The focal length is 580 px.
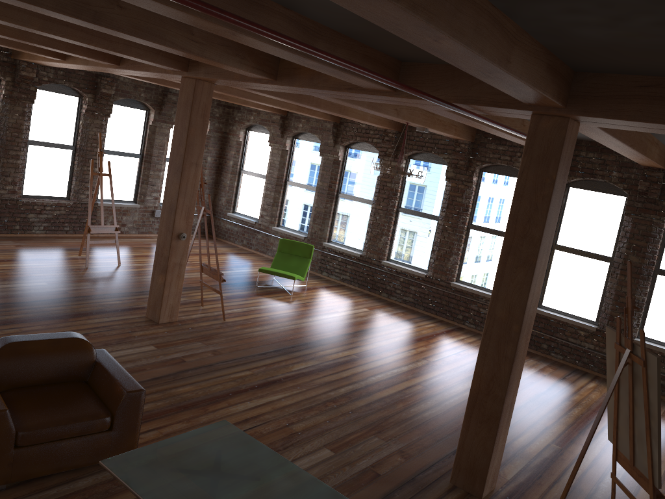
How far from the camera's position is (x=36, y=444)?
3.79m

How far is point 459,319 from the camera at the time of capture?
9.92 metres

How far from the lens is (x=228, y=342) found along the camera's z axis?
279 inches

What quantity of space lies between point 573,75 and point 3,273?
304 inches

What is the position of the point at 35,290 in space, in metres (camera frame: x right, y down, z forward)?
(-3.95, 0.90, 7.66)

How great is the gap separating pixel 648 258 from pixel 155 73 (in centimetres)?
720

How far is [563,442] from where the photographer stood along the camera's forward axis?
19.7ft

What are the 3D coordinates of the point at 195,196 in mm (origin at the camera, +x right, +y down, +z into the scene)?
(-1728, -333, 7274)

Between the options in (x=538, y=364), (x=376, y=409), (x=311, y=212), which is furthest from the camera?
(x=311, y=212)

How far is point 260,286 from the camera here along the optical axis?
33.1 feet

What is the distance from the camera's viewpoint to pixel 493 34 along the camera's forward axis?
3002 millimetres

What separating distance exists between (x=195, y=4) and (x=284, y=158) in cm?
1005

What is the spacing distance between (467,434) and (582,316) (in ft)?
16.4

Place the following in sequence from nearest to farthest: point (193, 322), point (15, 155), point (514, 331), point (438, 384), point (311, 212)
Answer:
point (514, 331) < point (438, 384) < point (193, 322) < point (15, 155) < point (311, 212)

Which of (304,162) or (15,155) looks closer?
(15,155)

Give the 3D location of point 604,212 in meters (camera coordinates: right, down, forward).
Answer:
(4.12, -0.15, 8.71)

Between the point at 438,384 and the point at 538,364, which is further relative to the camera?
the point at 538,364

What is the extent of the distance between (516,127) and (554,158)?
312 cm

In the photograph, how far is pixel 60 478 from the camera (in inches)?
154

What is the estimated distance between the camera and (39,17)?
5393mm

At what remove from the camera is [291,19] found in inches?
152

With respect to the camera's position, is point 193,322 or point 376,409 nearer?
point 376,409

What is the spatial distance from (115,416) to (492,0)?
143 inches
